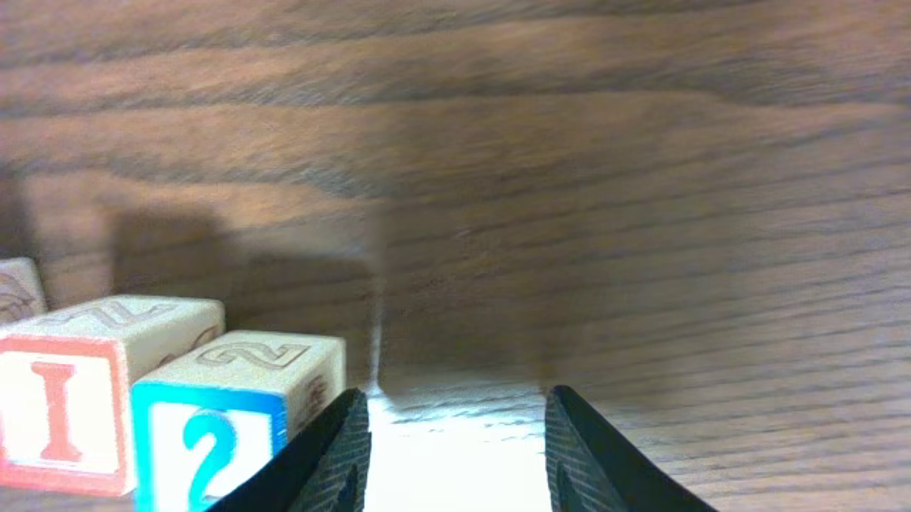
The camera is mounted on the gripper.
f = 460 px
<question>What's the horizontal direction, as seen in this image, that the blue-bordered block seen at (222, 404) should be moved to line up with the gripper?</question>
<answer>right</answer>
<question>Determine whether the gripper lies to the right or left of the red-bordered block seen at (64, 384) in image coordinates.</question>
<answer>right</answer>
<question>Is the blue-bordered block seen at (222, 404) sitting left or right of the red-faced cube seen at (77, 353) in the photo?</question>
<answer>right</answer>
